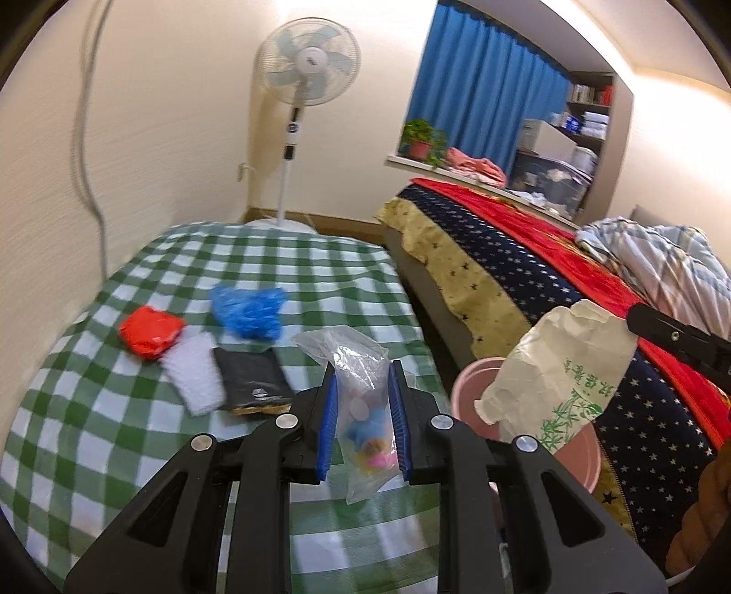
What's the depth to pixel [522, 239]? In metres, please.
0.53 metres
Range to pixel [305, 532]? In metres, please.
0.14 metres
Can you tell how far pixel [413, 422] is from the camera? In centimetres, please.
8 centimetres
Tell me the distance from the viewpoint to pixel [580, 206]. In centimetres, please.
188 centimetres
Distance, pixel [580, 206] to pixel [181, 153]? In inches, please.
109 inches
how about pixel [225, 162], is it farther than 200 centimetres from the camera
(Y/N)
N
